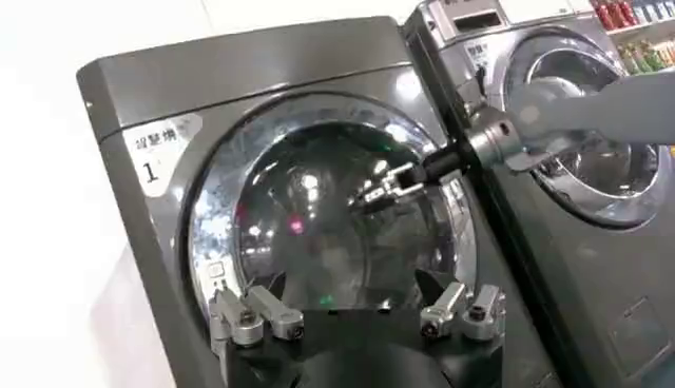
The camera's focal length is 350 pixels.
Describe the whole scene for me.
Two dark grey front-loading machines with round glass doors stand side by side, tilted in the view. A grey robot arm comes in from the right with its gripper in front of the nearer door, and another gripper's metal and black parts show along the bottom edge. The wall on the left is bright white, and shelves of colourful items are visible at the top right.
Looking at this photo, what's the depth of the dryer door at 227,200? [cm] Number only.
59.6
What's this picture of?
A robot arm's gripper reaching toward the round door of a dark grey front-loading laundry machine, seen from a wrist or gripper camera.
The spot at pixel 79,289 or the spot at pixel 493,220: which one is nearer the camera?
spot at pixel 493,220
Between the spot at pixel 153,220 and the spot at pixel 558,292, which is nearer the lens?
spot at pixel 153,220
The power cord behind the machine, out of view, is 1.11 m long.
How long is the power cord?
1.11 m
Compare the depth of the spot at pixel 580,193 and the spot at pixel 42,128; which is closer to the camera?
spot at pixel 580,193
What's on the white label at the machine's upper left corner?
Chinese characters and a number 1
